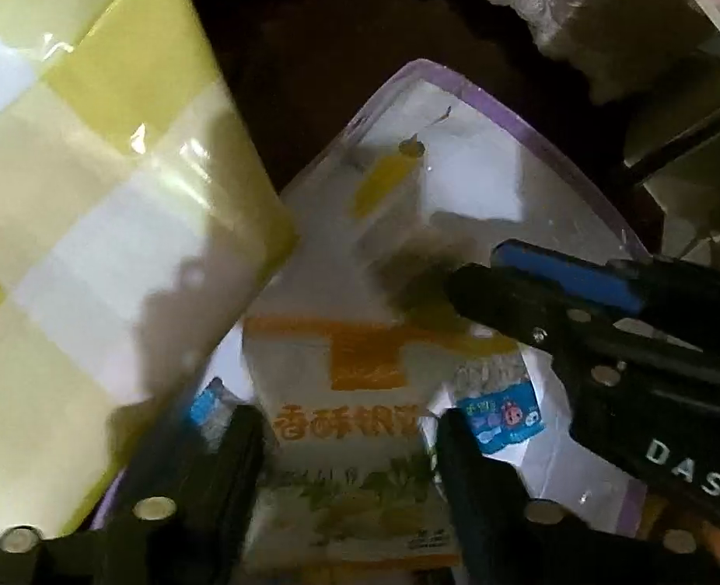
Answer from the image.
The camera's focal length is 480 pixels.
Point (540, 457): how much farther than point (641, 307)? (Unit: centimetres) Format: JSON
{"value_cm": 16.8}

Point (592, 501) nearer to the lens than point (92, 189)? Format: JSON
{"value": false}

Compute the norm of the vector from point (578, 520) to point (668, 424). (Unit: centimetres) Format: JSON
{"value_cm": 3.1}

